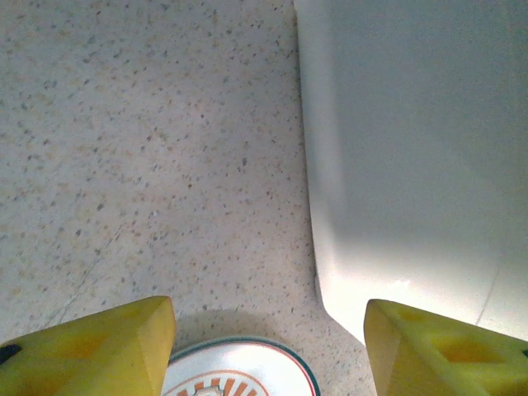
### Before approaching the low plate seen at (238,373), how far must I move horizontally and vertically to be lined up? [cm] Roughly is fine.
2 to the left, 15 down

### Tool tip moves 11 centimeters along its heading. Still short of the low plate seen at (238,373) afterwards? (yes/no)
No

